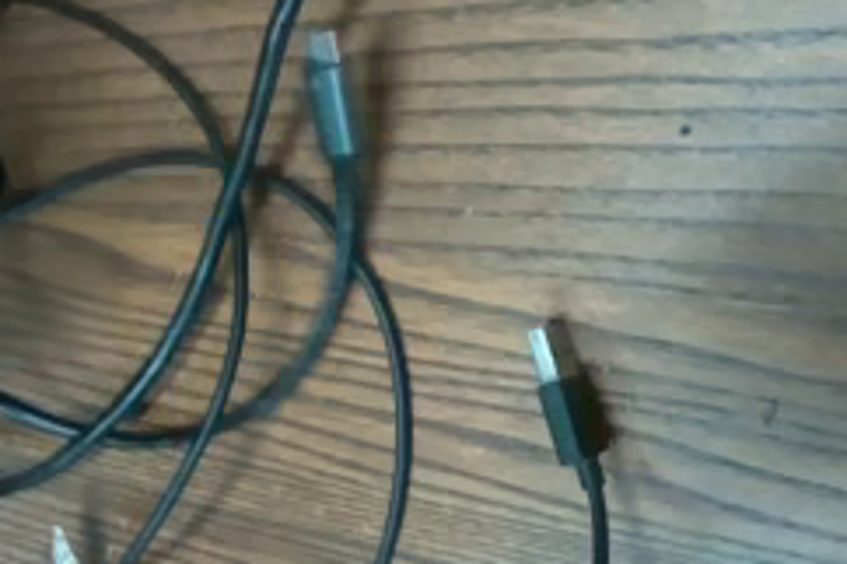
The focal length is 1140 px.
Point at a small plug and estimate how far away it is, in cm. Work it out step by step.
Pixel: (565, 383)
Edge pixels: (543, 323), (590, 466)
Size in the image = √((590 - 543)² + (466 - 323)²) = 151 px
Actual size ≈ 3.3 cm
Depth = focal length · actual size / size in the image = 1140 · 3.3 / 151 = 24.9 cm
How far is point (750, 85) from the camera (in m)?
0.230
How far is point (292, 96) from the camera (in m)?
0.269
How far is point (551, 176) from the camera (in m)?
0.249
